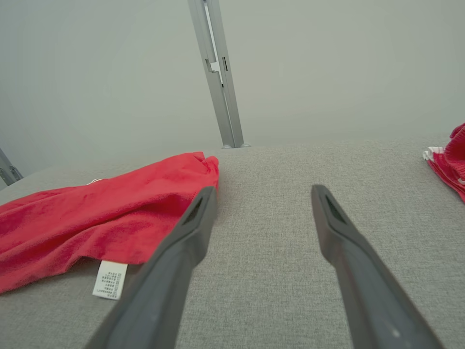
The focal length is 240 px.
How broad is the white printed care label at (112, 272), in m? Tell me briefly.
The real-world width of the white printed care label at (112, 272) is close to 0.026 m.

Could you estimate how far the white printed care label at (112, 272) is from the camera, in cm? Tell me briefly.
The range from the camera to the white printed care label at (112, 272) is 21.9 cm.

